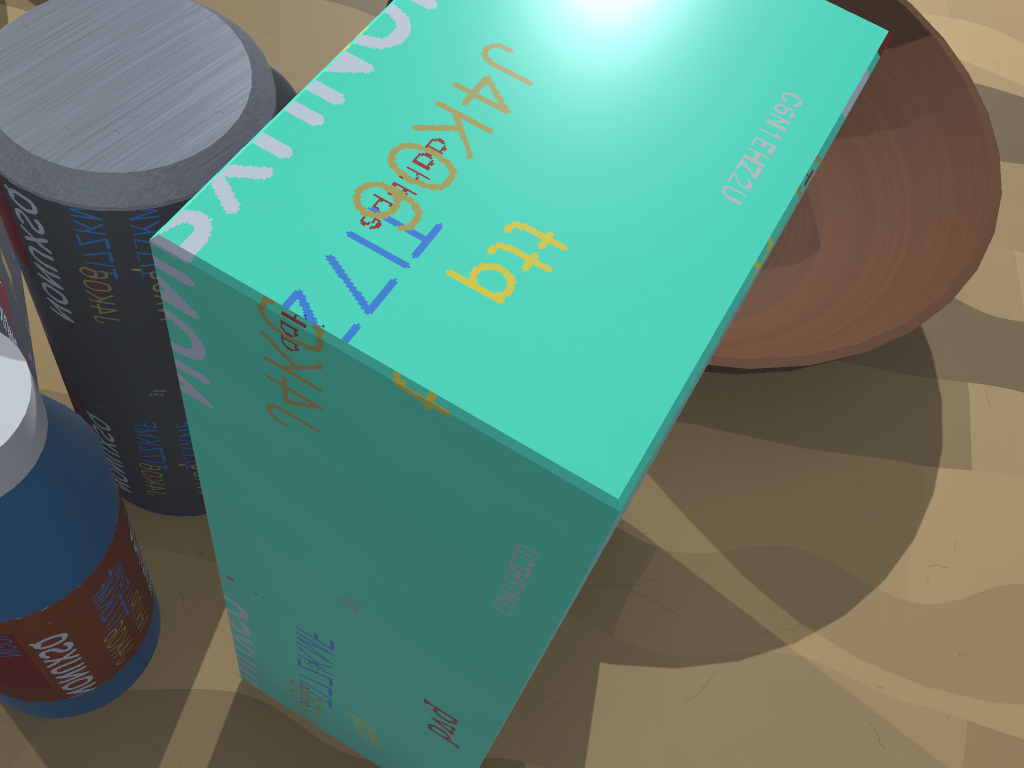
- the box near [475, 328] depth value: 5.0 in.
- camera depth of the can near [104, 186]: 7.2 in.
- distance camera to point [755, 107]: 6.0 in.
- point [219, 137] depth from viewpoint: 7.5 in.
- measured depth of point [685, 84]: 6.0 in.
